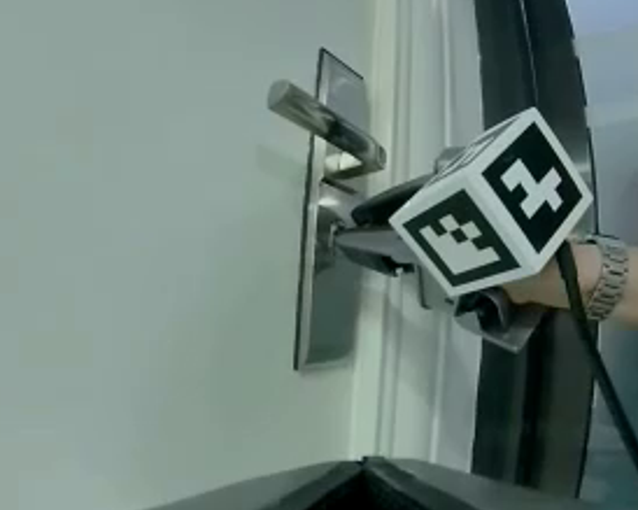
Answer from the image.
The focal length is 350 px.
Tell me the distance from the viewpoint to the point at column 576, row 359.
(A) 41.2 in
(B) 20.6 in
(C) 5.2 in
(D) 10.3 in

(B)

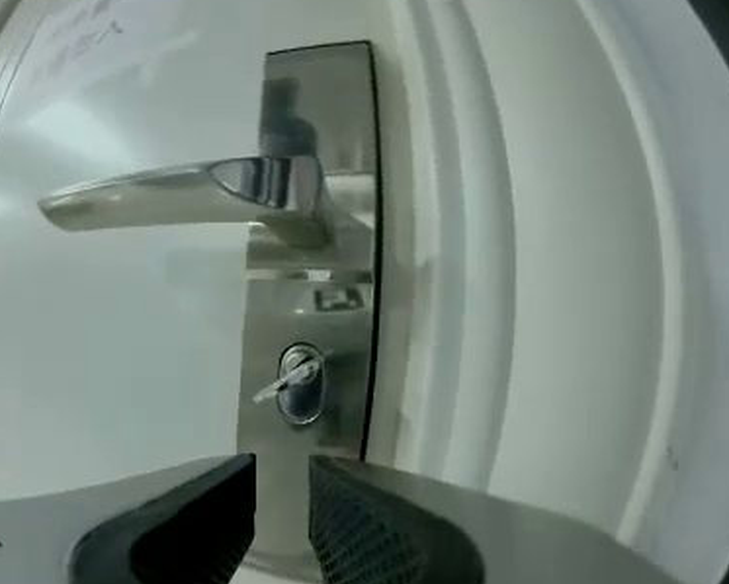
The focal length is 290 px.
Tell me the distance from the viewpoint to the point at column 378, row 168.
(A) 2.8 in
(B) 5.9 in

(B)

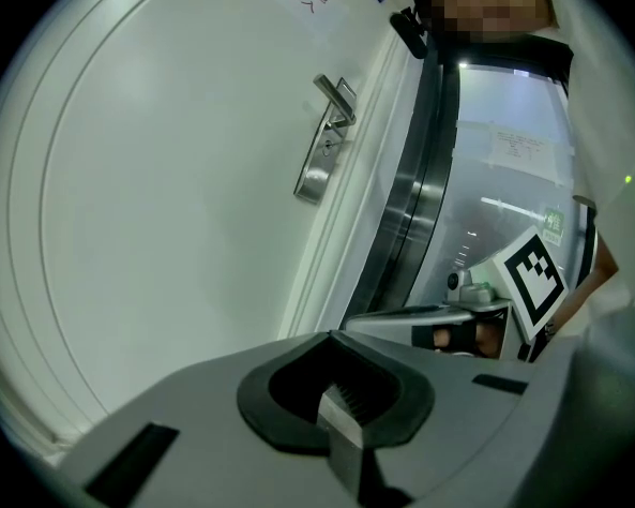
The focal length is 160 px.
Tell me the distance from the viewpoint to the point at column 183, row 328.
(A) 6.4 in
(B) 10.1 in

(B)

